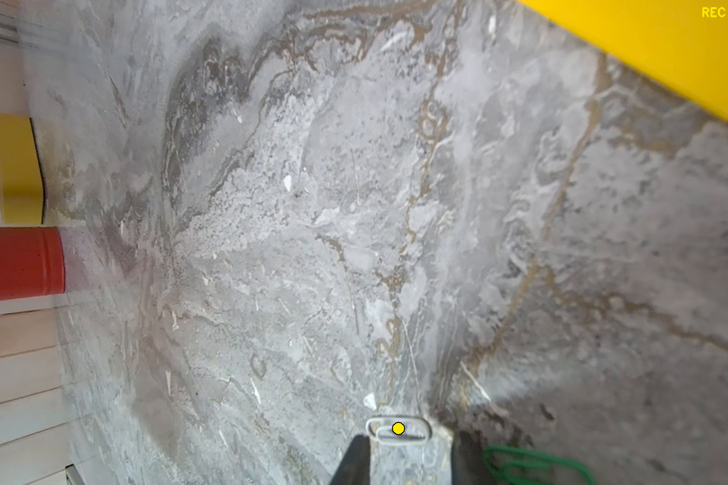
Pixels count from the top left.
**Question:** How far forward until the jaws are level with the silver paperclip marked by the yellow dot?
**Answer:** 1.6 centimeters

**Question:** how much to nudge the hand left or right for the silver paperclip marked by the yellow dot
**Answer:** 0.6 centimeters left

